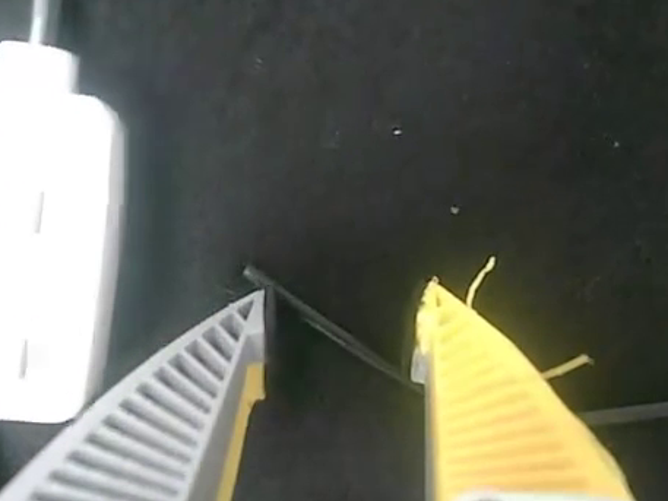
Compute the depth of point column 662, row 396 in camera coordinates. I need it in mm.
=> 129 millimetres.
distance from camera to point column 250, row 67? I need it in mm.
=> 115 millimetres.
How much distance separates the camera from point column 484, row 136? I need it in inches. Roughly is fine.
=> 5 inches.
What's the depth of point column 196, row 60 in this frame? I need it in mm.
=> 114 millimetres.
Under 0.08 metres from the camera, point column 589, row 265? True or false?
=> False.
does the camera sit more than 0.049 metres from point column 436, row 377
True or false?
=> True.
